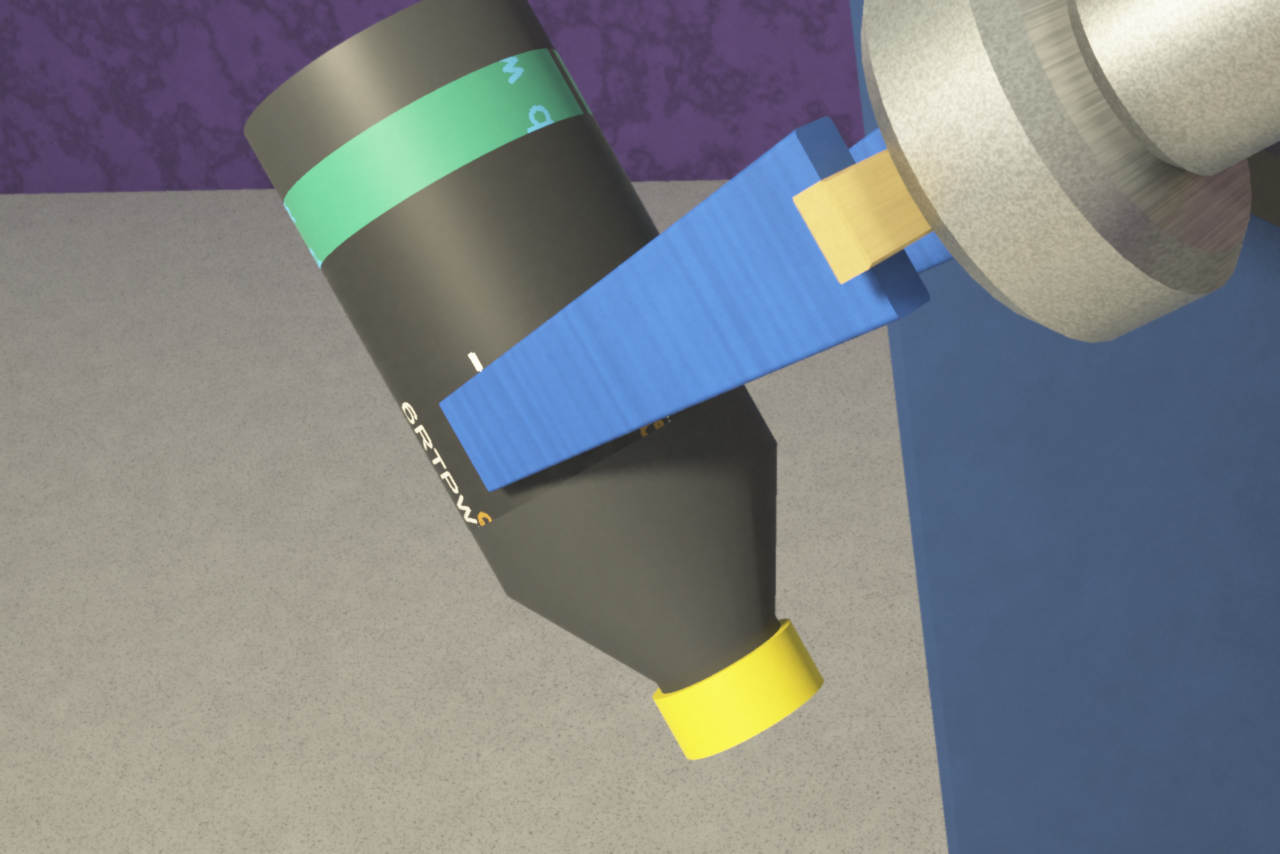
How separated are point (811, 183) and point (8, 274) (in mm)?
3718

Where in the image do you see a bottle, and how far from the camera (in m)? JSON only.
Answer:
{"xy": [470, 257], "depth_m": 0.332}

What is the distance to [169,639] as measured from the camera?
2361mm

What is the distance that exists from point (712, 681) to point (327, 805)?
1.717 metres

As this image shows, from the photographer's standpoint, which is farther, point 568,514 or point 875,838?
point 875,838

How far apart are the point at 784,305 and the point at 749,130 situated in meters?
3.262

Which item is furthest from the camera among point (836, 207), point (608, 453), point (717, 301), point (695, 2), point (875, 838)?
point (695, 2)

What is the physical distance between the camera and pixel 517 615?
2276 mm

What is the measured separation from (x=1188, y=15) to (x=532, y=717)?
6.129 feet

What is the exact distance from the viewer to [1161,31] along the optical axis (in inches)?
10.24

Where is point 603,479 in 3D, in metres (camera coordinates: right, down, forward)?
(-0.006, 0.009, 0.333)

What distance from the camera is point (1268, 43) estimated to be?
0.834 ft

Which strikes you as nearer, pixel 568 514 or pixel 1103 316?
pixel 1103 316

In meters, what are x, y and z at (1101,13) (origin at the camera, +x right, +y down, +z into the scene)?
(0.064, -0.057, 0.265)

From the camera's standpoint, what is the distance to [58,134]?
13.565 feet

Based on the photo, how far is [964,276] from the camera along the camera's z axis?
1151 millimetres

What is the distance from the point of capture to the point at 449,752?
80.50 inches

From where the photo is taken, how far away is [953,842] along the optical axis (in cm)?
133.0
